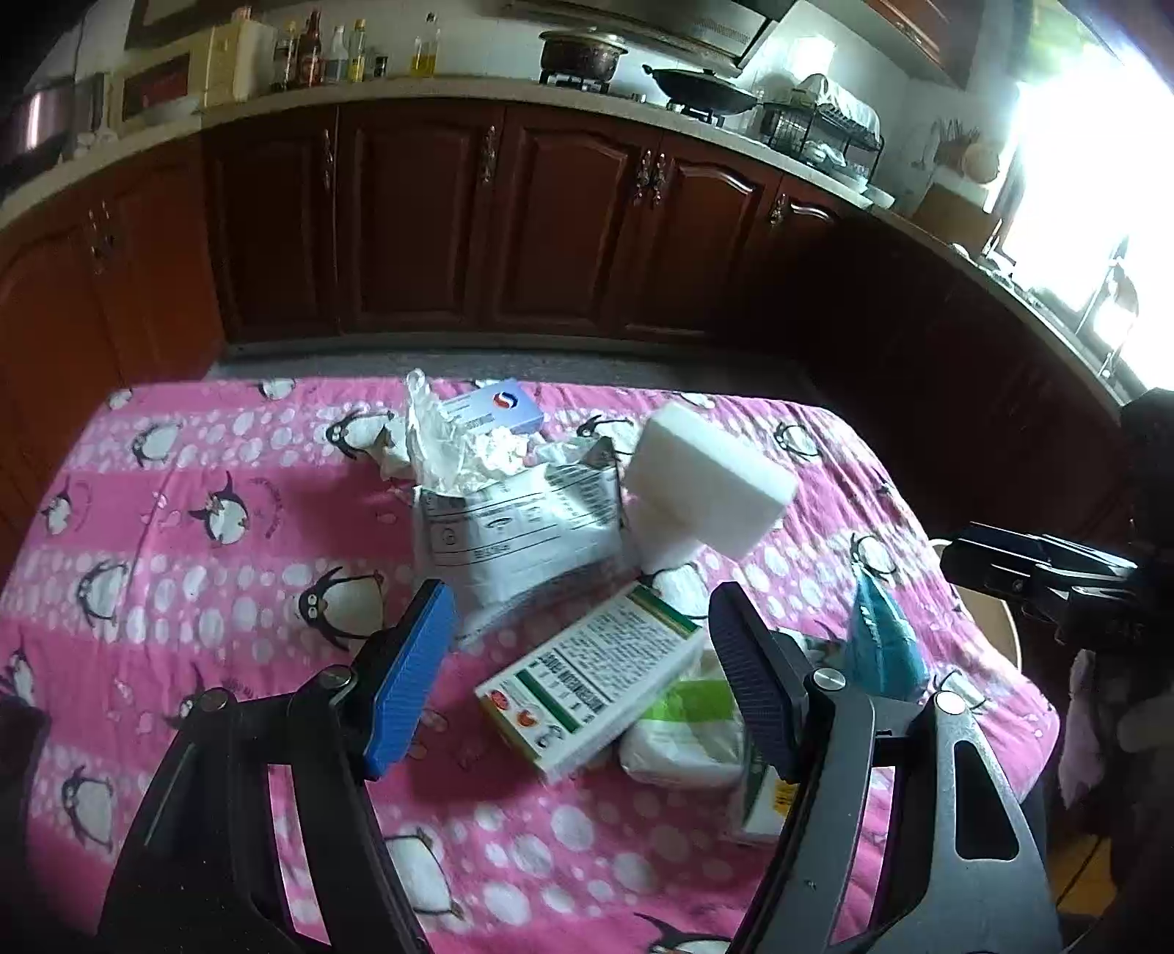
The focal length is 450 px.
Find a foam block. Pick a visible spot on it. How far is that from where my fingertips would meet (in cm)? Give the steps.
Where the fingertips would meet: pixel (579, 598), depth ≈ 13.1 cm
Foam block: pixel (709, 481), depth ≈ 22.5 cm
Forward = object depth − fingertip depth = 22.5 − 13.1 = 9.4 cm
Right of the fingertips ≈ 6.6 cm
Down from the fingertips ≈ -3.5 cm
Straight-line distance = √(forward² + right² + down²) = √(9.4² + 6.6² + (-3.5)²) = 12.0 cm
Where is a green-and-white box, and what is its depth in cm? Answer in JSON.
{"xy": [593, 682], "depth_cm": 18.4}
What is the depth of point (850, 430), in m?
0.444
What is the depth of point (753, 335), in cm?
146.1
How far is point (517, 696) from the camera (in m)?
0.179
